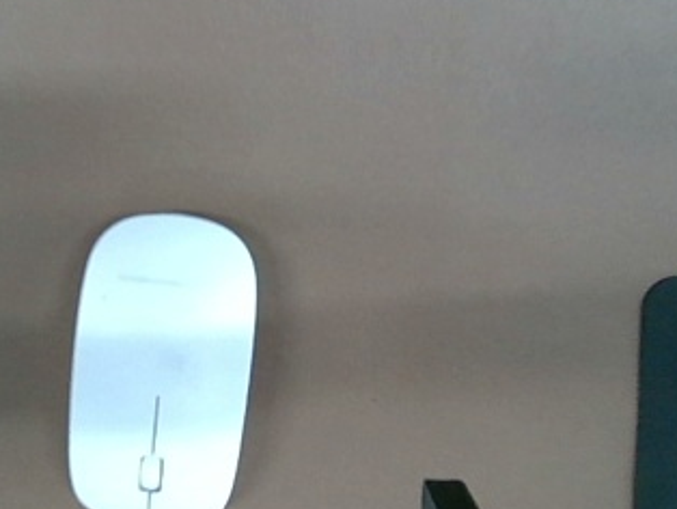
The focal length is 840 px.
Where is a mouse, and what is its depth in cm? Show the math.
Position in the image: (162, 372)
Opposite edges: (71, 359), (251, 379)
Size in pixels = √((251 - 71)² + (379 - 359)²) = 181 px
Actual size ≈ 6.2 cm
Distance from the camera = focal length × actual size / size in pixels = 840 × 6.2 / 181 = 28.8 cm
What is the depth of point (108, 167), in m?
0.278
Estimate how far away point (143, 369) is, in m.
0.285
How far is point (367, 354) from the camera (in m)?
0.292
